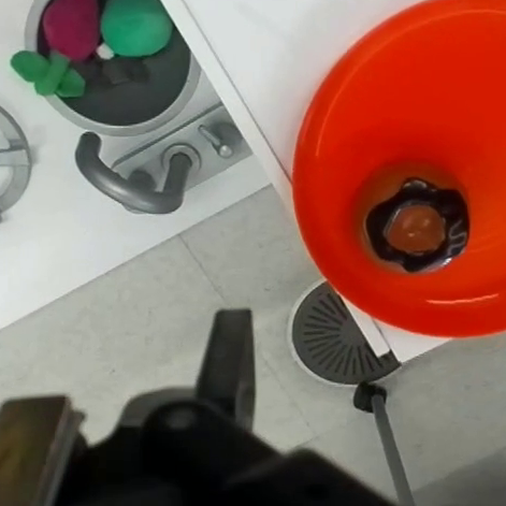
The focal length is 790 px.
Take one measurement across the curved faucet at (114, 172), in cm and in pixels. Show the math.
Real span ≈ 10.0 cm
Edge pixels: (76, 164), (184, 189)
Span in the image = √((184 − 76)² + (189 − 164)²) = 111 px
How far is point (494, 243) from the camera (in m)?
0.43
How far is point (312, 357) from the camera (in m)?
1.40
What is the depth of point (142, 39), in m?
0.76
